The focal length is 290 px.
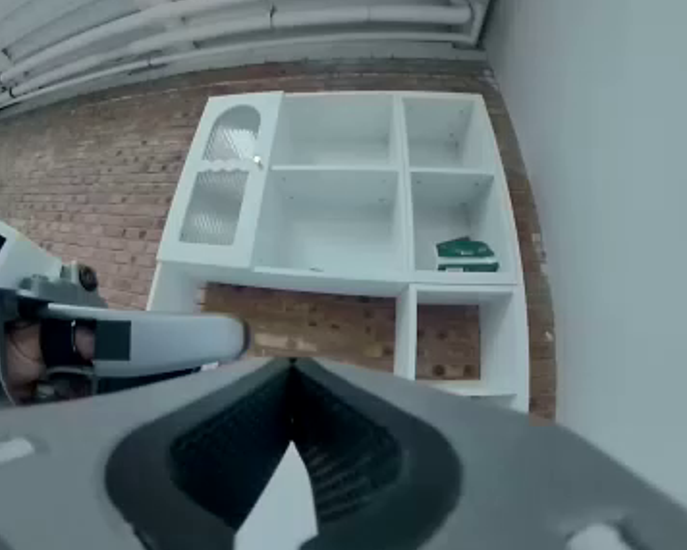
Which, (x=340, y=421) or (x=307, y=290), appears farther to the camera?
(x=307, y=290)

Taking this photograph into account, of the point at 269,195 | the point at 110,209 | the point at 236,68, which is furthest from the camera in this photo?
the point at 236,68

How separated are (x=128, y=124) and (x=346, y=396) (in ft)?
6.46

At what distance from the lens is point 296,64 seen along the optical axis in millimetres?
1362

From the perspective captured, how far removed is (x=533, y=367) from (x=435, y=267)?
1.963 ft

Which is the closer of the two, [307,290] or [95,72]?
[307,290]

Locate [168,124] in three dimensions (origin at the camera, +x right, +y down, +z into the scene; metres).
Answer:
(-0.955, -0.801, 1.268)

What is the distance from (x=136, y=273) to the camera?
3.502ft

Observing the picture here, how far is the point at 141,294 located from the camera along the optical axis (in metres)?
1.04

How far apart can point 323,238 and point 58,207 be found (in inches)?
60.70

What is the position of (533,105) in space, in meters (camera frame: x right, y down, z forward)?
(0.842, -0.666, 1.020)

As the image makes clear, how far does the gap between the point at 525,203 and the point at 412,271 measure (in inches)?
29.80

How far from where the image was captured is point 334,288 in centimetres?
87.9

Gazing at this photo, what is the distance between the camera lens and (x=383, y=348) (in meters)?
1.01

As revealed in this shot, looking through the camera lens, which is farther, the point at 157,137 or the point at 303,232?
the point at 157,137

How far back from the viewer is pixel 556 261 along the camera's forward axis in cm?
99.9

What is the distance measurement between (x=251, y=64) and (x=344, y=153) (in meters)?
0.97

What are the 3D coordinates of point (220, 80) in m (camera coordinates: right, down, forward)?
(-0.702, -1.126, 1.348)

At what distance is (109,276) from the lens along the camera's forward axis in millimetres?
1061

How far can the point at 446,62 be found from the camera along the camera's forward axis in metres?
1.35

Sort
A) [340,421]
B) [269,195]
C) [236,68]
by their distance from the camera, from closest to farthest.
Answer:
[340,421] → [269,195] → [236,68]

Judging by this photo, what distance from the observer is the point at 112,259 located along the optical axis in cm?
108.2

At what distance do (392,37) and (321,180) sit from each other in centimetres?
104.5
